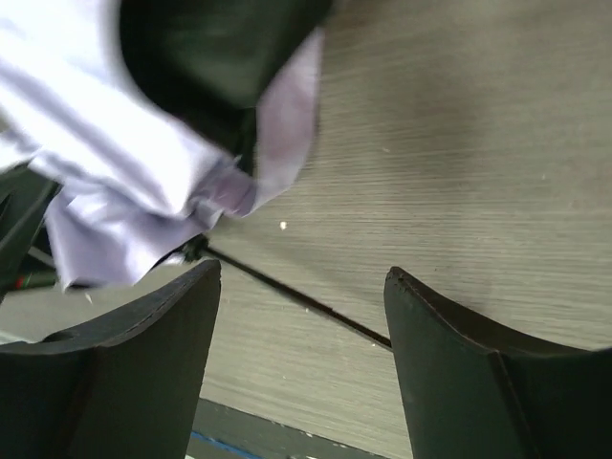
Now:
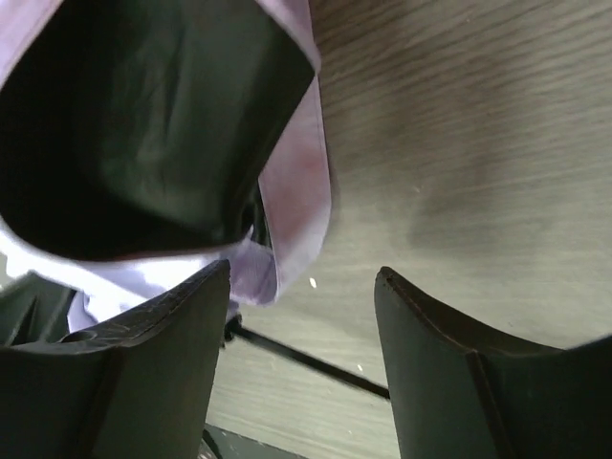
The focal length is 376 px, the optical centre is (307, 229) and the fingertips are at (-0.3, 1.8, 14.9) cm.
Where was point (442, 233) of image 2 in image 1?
[399, 188]
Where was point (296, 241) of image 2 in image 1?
[278, 165]
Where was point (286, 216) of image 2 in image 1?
[274, 141]
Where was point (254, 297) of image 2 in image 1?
[233, 209]
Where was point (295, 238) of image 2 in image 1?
[278, 162]
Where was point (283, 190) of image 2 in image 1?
[276, 120]
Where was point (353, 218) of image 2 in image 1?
[329, 168]
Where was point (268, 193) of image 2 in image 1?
[263, 119]
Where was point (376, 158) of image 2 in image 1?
[359, 120]
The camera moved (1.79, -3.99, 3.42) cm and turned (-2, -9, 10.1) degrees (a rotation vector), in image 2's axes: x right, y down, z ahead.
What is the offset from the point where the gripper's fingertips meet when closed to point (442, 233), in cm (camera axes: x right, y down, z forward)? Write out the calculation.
Match in image 1: (399, 188)
Lens distortion: small
Without the rotation = (399, 188) rotated by (2, 9, -10.1) degrees = (454, 150)
Shift in y = 150 − 233 = -83 px
Pixels from centre = 150 − 229 = -79 px
Depth = (focal length × move down − pixels from centre × move ahead) / shift = (376 × (-3.99) − (-79) × 3.42) / (-83) = (-1500.24 − (-270.18)) / (-83) = -1230.06 / (-83) = 14.8 cm
Right of the camera = (x − centre x) × depth / focal length = (442 − 307) × 14.8 / 376 = 5.3 cm
Down from the camera = (y − centre y) × depth / focal length = (233 − 229) × 14.8 / 376 = 0.2 cm
Offset = (right, down, depth) − fingertips = (5.3, 0.2, 14.8) − (-0.3, 1.8, 14.9) = (5.6, -1.6, -0.1) cm
Between the fingers? no
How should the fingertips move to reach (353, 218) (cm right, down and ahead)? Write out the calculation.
Match in image 1: (329, 168)
Lens distortion: small
Without the rotation = (329, 168) rotated by (2, 9, -10.1) degrees = (377, 145)
Shift in y = 145 − 218 = -73 px
Pixels from centre = 145 − 229 = -84 px
Depth = (focal length × move down − pixels from centre × move ahead) / shift = (376 × (-3.99) − (-84) × 3.42) / (-73) = (-1500.24 − (-287.28)) / (-73) = -1212.96 / (-73) = 16.6 cm
Right of the camera = (x − centre x) × depth / focal length = (353 − 307) × 16.6 / 376 = 2.0 cm
Down from the camera = (y − centre y) × depth / focal length = (218 − 229) × 16.6 / 376 = -0.5 cm
Offset = (right, down, depth) − fingertips = (2.0, -0.5, 16.6) − (-0.3, 1.8, 14.9) = (2.3, -2.3, 1.7) cm
Between the fingers? no
